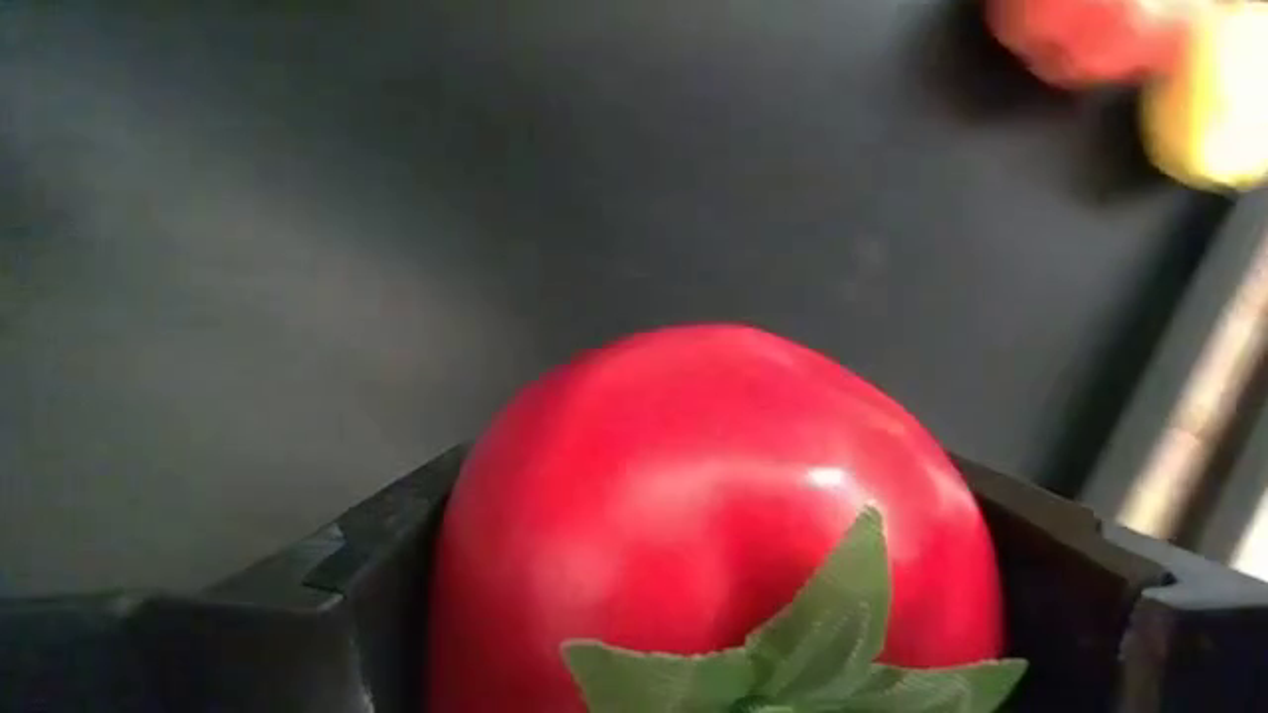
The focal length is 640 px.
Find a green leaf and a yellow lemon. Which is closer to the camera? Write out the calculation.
Green leaf: at (631, 682), depth: about 5.8 cm
Yellow lemon: at (1203, 105), depth: about 23.4 cm
Compare the depths: 5.8 < 23.4
Closer: green leaf
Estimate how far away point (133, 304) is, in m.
0.22
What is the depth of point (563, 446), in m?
0.07
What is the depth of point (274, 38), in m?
0.23
